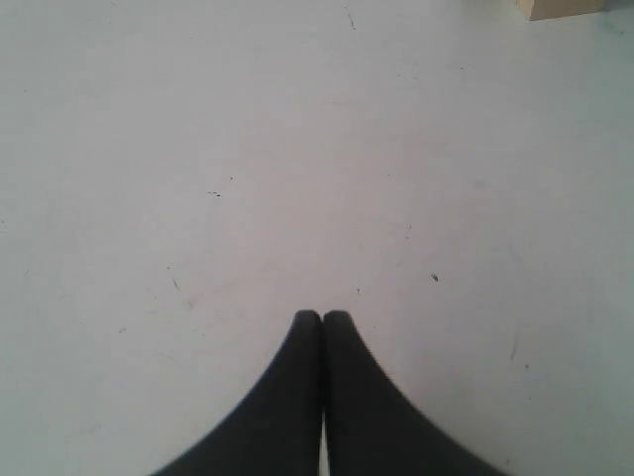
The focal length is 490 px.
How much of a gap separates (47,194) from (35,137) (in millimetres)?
75

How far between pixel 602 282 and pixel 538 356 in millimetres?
57

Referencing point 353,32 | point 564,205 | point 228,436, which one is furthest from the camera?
point 353,32

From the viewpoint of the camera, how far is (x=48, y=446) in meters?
0.212

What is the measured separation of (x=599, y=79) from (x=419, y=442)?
37.4 centimetres

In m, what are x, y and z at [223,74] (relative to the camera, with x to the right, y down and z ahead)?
(-0.078, -0.120, 0.415)

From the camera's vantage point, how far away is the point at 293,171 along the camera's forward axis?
32.2 centimetres

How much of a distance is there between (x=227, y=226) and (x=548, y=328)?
17.9cm

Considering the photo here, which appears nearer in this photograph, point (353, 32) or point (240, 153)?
point (240, 153)

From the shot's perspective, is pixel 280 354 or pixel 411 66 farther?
pixel 411 66

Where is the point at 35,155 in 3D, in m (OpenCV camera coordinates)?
(-0.204, -0.044, 0.359)

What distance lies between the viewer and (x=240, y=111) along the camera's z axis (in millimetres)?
374

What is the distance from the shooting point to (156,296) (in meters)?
0.261

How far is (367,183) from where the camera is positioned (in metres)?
0.306

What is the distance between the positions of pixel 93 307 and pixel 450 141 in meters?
0.240

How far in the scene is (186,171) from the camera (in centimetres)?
33.1

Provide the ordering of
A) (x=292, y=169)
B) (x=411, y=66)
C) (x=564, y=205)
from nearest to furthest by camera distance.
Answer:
(x=564, y=205), (x=292, y=169), (x=411, y=66)

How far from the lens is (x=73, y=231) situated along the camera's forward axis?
301mm

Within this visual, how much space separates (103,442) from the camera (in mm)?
211

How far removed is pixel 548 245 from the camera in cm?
26.1

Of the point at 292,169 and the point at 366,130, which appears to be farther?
the point at 366,130

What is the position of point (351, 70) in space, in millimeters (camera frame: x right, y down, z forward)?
(29, -119, 400)

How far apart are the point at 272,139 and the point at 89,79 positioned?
19.5cm
